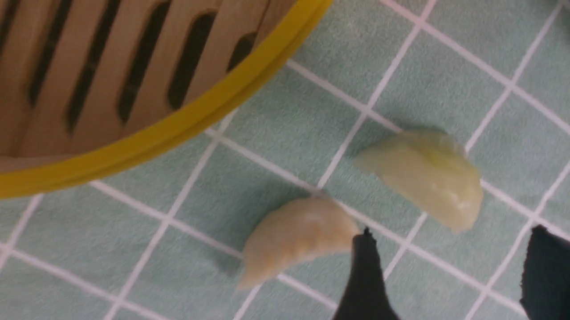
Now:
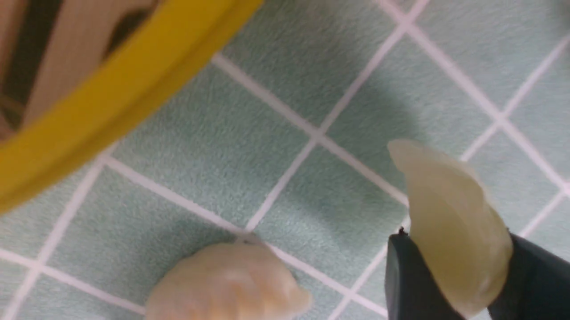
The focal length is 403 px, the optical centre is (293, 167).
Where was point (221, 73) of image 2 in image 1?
[294, 69]
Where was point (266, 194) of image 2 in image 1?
[331, 158]
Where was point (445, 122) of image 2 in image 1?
[466, 94]
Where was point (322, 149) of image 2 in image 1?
[371, 121]
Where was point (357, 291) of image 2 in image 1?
[412, 241]
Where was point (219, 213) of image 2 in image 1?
[297, 174]
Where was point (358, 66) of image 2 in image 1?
[391, 56]
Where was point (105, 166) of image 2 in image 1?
[219, 142]
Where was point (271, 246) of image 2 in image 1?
[338, 201]
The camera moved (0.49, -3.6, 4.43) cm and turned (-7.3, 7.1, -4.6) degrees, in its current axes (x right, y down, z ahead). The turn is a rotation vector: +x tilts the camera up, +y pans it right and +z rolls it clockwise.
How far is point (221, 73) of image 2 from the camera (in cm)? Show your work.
Match in image 1: (294, 69)
Lens distortion: small
Without the rotation = (294, 69) rotated by (7.3, -7.1, 4.6) degrees = (253, 10)
Parallax in y = 10 - 73 = -63 px
Pixels from centre = 10 - 167 = -157 px
Depth = (focal length * move down - pixels from centre * move ahead) / parallax = (403 * (-3.6) - (-157) * 4.43) / (-63) = (-1450.8 - (-695.51)) / (-63) = -755.29 / (-63) = 12.0 cm
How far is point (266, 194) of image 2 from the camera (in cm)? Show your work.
Match in image 1: (331, 158)
Lens distortion: small
Without the rotation = (331, 158) rotated by (7.3, -7.1, 4.6) degrees = (284, 107)
Parallax in y = 107 - 194 = -87 px
Pixels from centre = 107 - 167 = -60 px
Depth = (focal length * move down - pixels from centre * move ahead) / parallax = (403 * (-3.6) - (-60) * 4.43) / (-87) = (-1450.8 - (-265.8)) / (-87) = -1185 / (-87) = 13.6 cm
